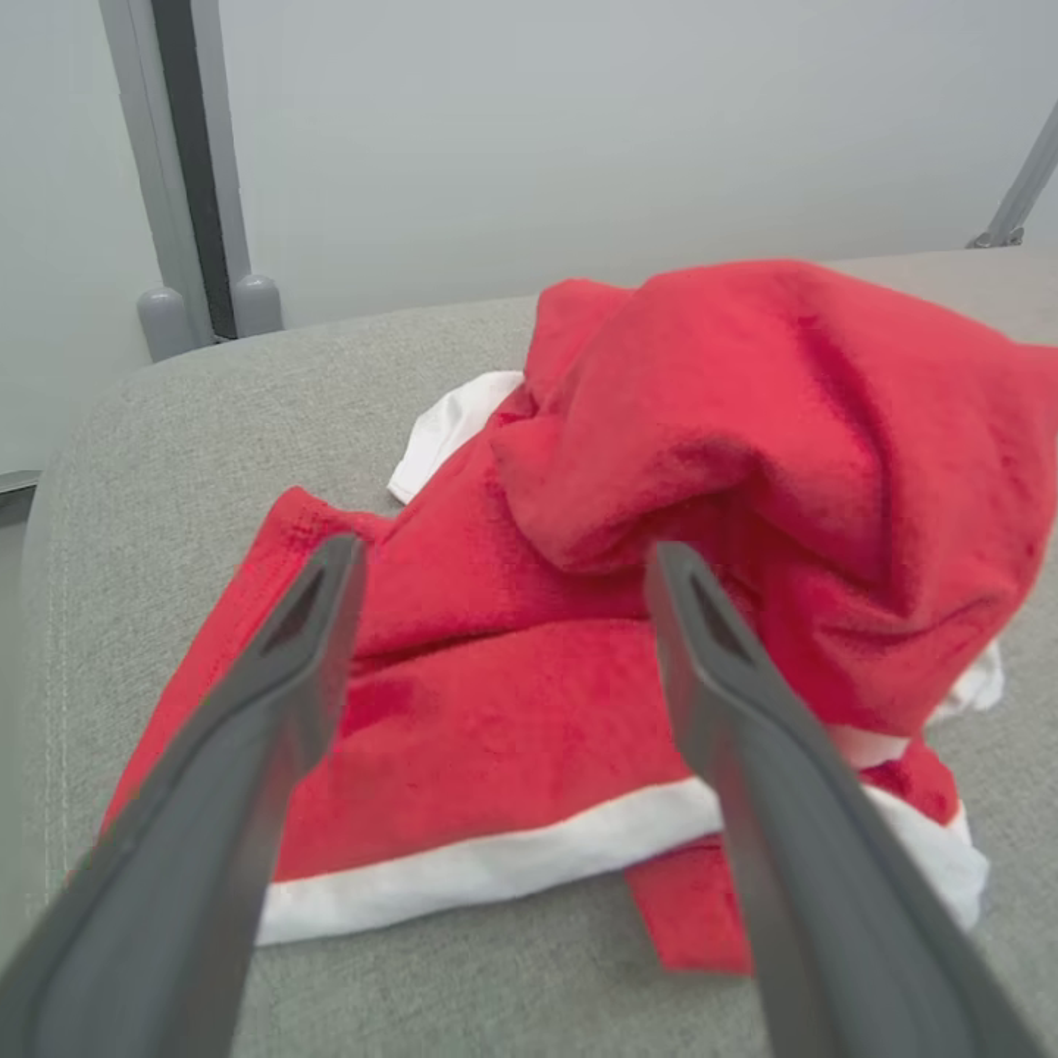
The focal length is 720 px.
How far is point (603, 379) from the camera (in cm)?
16.5
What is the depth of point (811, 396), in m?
0.147
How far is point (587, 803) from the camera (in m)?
0.145
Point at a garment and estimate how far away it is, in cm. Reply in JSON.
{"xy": [760, 413], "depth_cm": 14.3}
